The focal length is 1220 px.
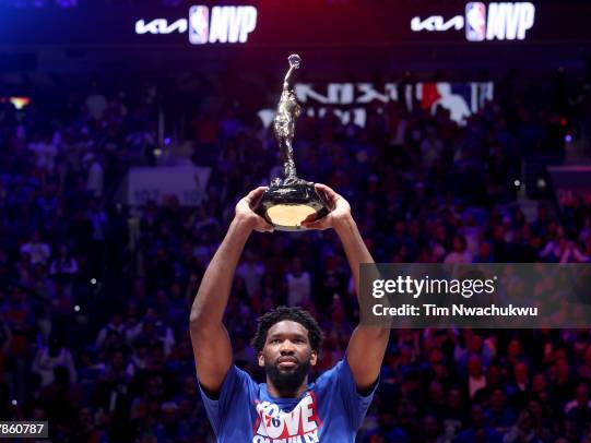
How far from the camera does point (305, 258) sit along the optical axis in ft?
39.9

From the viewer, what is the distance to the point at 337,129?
15256 mm

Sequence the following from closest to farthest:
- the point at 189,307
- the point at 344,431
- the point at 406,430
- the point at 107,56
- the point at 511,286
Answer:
the point at 344,431 < the point at 511,286 < the point at 406,430 < the point at 189,307 < the point at 107,56

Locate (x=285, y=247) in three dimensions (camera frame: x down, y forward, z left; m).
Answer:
(0.26, 12.34, 0.10)

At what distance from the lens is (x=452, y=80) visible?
737 inches

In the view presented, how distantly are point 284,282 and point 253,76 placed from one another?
6696 mm

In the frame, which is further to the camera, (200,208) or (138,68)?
(138,68)

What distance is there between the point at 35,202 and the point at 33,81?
209 inches

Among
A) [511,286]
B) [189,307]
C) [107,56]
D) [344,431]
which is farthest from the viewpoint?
[107,56]

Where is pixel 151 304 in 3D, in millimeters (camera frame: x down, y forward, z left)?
(807, 11833, 1393)

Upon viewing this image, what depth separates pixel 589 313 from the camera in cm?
705

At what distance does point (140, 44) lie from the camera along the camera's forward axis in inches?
530

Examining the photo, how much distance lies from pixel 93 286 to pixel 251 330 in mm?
2694

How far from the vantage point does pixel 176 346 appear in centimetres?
1089

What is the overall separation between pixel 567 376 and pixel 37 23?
23.3ft

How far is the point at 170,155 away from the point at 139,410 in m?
6.66

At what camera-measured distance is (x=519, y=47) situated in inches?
522

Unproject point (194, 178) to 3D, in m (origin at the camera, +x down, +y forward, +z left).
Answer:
(-0.52, 14.88, 1.22)

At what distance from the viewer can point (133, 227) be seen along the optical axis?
45.7ft

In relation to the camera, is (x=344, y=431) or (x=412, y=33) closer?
(x=344, y=431)

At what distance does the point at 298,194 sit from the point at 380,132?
11.0 meters

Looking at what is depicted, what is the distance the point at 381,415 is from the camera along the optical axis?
955cm

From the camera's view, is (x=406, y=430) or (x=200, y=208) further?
(x=200, y=208)
